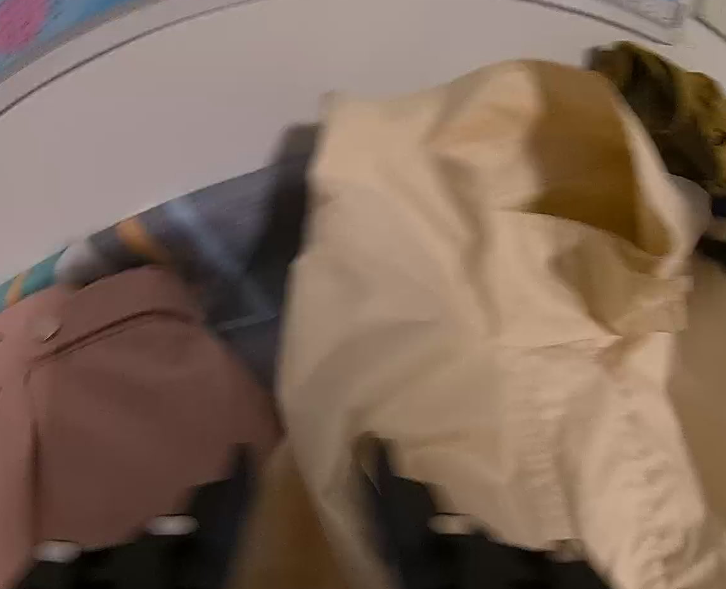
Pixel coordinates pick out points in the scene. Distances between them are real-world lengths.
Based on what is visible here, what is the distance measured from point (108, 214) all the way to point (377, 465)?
201 mm

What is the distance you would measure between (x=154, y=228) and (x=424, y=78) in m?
0.177

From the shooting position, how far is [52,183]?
0.520 feet

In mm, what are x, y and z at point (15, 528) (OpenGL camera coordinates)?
(-140, -92, -90)

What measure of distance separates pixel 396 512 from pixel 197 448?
3.61 inches

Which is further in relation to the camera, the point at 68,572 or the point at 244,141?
the point at 244,141

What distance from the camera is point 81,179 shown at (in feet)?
0.548

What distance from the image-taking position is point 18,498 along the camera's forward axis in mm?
97

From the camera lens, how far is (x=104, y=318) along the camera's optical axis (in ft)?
0.509

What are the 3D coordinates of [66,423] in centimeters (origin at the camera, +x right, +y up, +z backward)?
(-12.2, -5.1, -12.2)

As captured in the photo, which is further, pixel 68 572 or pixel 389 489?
pixel 389 489

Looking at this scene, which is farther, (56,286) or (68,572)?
(56,286)

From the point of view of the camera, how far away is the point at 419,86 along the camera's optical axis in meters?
0.211

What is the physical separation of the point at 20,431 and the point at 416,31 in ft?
0.914

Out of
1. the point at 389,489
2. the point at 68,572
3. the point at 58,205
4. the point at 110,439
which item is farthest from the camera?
the point at 58,205

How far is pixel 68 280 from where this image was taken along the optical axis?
0.169 meters

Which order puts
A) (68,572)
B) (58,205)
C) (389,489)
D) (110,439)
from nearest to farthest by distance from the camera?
(68,572) < (389,489) < (110,439) < (58,205)

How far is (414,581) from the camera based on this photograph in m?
0.062

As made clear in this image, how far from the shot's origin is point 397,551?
0.068 meters

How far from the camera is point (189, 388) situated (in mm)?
148

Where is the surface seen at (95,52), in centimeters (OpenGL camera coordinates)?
(-11.2, 11.6, -12.1)

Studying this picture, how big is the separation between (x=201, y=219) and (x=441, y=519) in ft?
0.605

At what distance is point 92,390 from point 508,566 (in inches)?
6.41
